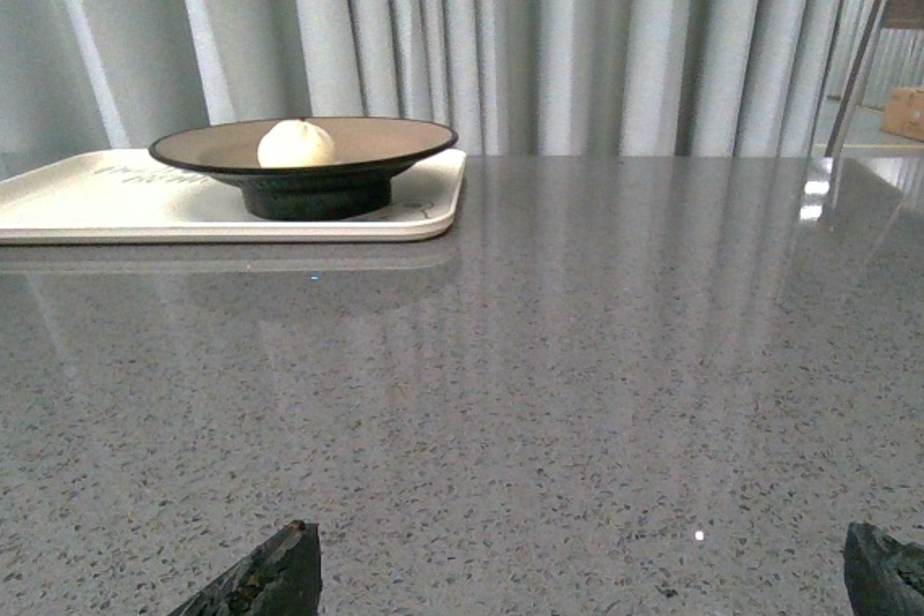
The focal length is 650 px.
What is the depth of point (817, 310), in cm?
34.7
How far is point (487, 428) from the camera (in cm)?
24.8
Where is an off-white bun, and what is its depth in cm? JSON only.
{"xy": [295, 141], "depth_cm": 45.7}
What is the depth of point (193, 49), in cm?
68.8
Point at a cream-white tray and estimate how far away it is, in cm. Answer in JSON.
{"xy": [94, 195], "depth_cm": 52.9}
